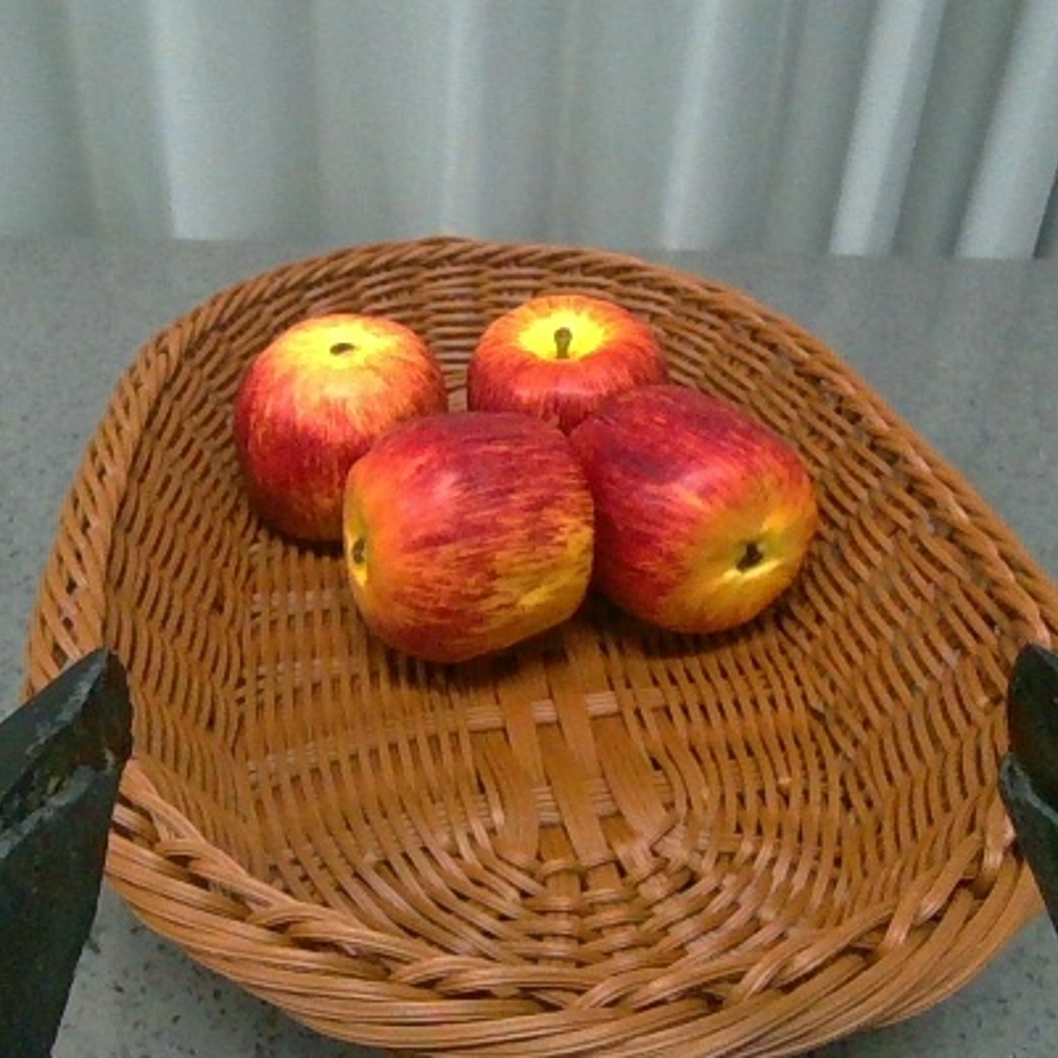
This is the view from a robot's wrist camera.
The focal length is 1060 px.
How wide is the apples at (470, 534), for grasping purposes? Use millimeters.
66 millimeters

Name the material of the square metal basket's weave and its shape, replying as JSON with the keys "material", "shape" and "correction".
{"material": "brown wicker", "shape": "rounded, roughly oval", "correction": "The basket is not square or metal; it is a rounded wicker one."}

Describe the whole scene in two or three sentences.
Four red and yellow apples are grouped together toward the back of a brown wicker basket. The basket rests on a speckled grey surface, with a pale, ridged or curtain-like backdrop behind it. Dark gripper fingers show at the left and right edges.

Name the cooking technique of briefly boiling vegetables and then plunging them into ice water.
Blanching

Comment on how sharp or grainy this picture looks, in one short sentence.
The picture is slightly soft and a little grainy, but the main objects are still clear.

